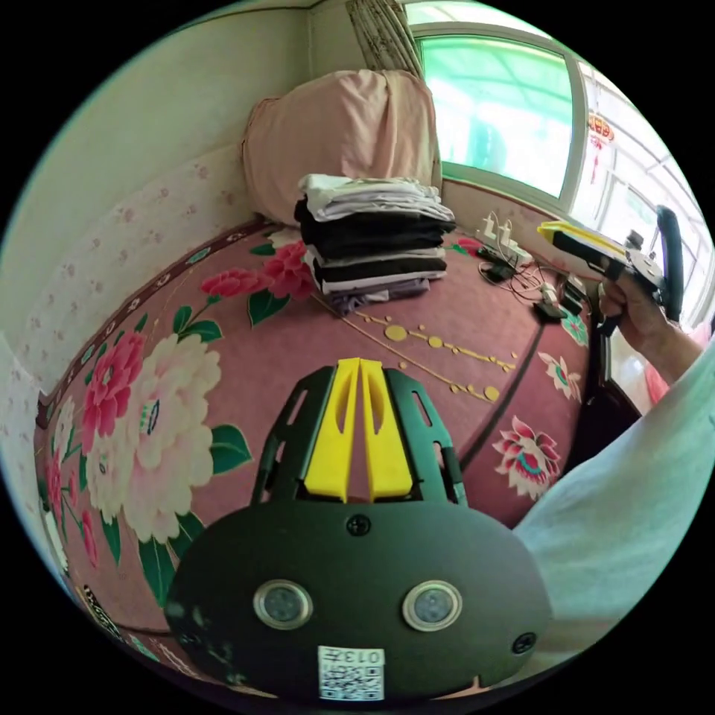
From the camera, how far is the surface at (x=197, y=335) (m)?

0.50m

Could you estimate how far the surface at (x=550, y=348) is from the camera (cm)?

40cm

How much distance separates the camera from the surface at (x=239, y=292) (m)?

0.61m

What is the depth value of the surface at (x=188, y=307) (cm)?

60cm

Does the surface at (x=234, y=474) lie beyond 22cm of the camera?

Yep

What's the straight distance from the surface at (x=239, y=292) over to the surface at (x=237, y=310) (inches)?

4in

